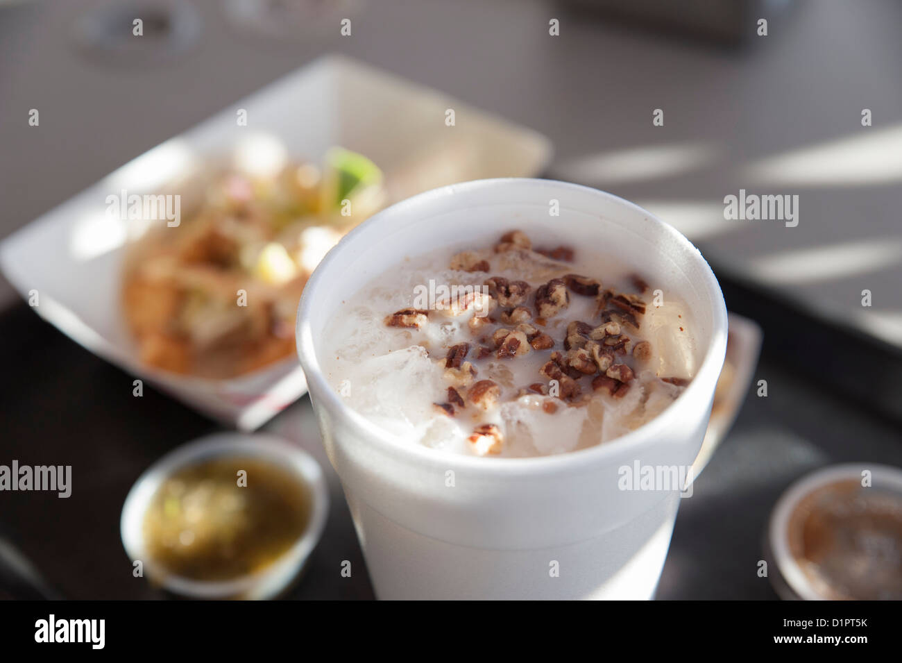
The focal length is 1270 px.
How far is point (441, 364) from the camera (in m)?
0.287
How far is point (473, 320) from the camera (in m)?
0.296
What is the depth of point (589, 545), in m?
0.271
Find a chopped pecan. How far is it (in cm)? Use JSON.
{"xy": [467, 302], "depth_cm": 29.8}
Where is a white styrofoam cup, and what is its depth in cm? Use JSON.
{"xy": [514, 496], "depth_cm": 25.6}
